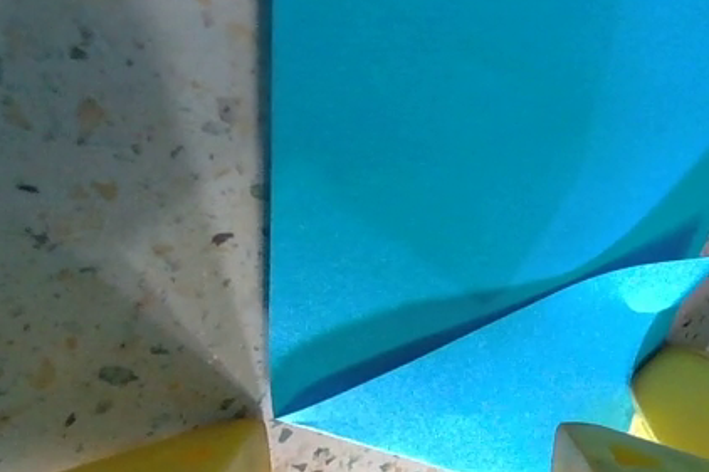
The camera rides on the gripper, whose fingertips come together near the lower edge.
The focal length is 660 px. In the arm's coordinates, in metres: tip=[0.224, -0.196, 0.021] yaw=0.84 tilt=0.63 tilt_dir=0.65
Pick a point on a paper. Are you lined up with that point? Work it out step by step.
Paper: at (536, 14)
Spot straight below the gripper: (367, 405)
Offset right in the image ≈ 0.027 m
Offset up in the image ≈ 0.055 m
Image right, in the arm's axes = (cos(yaw), sin(yaw)) = (cos(0.84), sin(0.84)) = (0.667, 0.745)
Image up, in the arm's axes = (-sin(yaw), cos(yaw)) = (-0.745, 0.667)
Move = offset right × image right + offset up × image up = 0.027 × (0.667, 0.745) + 0.055 × (-0.745, 0.667) = (-0.023, 0.057) m
Goal = tip + move = (0.224, -0.196) + (-0.023, 0.057) = (0.201, -0.139) m
Length of the move = √((-0.023)² + 0.057²) = 0.061 m
Lined up (within 0.02 m)? 0.061 ≥ 0.02, so no
